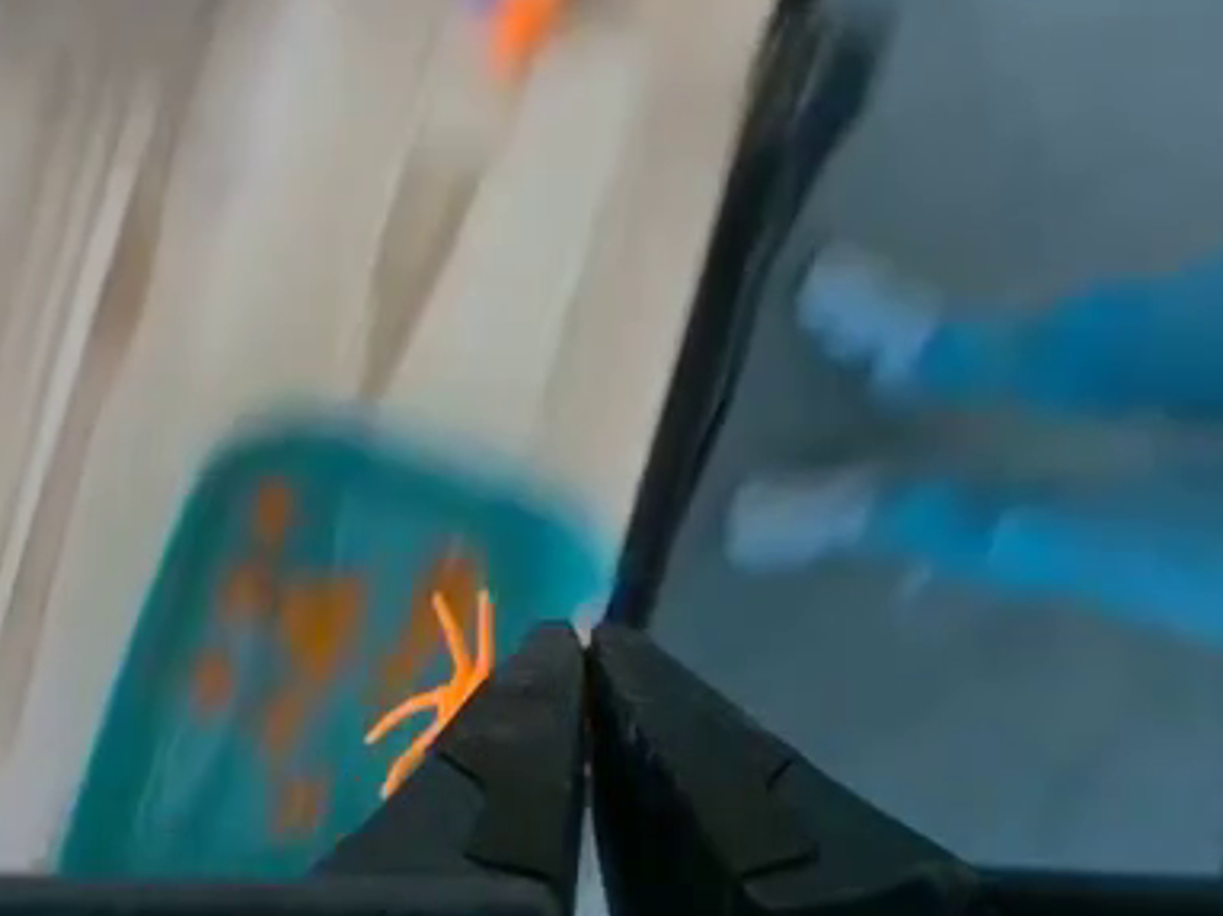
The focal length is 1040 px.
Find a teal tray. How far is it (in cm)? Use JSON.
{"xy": [336, 525], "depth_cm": 40.3}
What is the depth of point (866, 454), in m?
1.41
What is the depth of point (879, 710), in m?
1.42
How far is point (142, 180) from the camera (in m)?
0.38
